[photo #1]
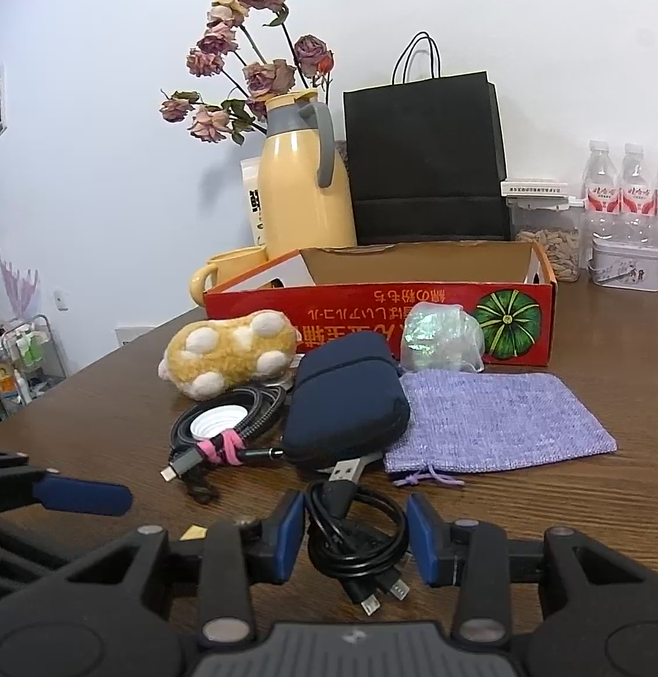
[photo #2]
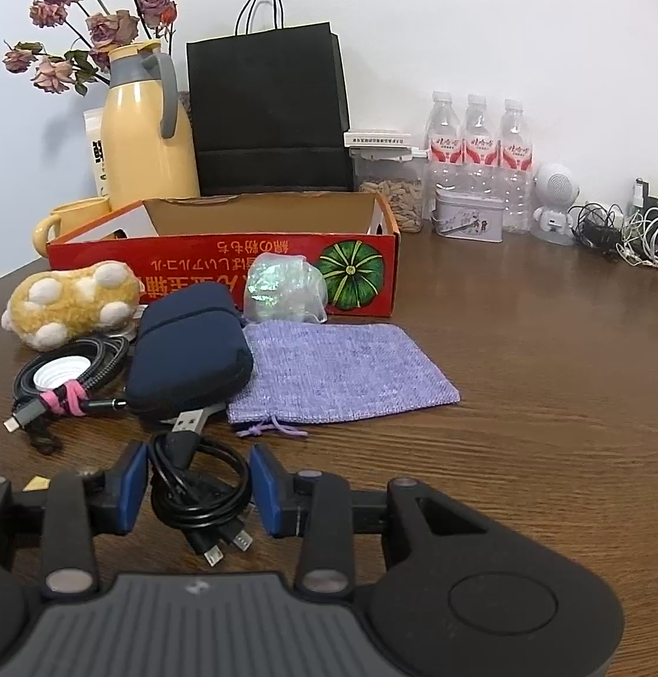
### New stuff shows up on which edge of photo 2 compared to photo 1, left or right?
right

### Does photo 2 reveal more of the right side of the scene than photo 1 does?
yes

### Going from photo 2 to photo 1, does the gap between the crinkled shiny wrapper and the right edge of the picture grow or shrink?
shrink

